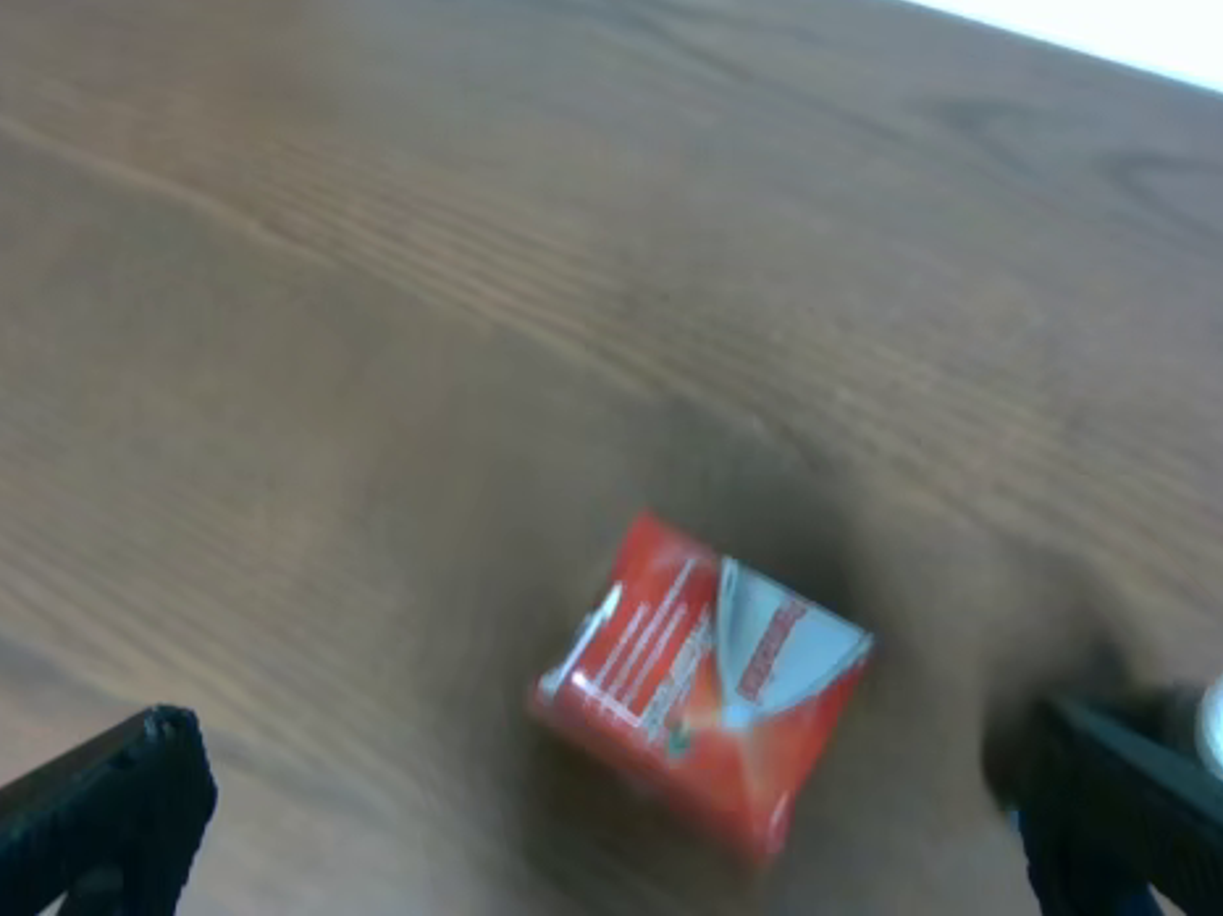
The depth at the red box is 25 centimetres.
Measured across, the red box comes to 8 centimetres.
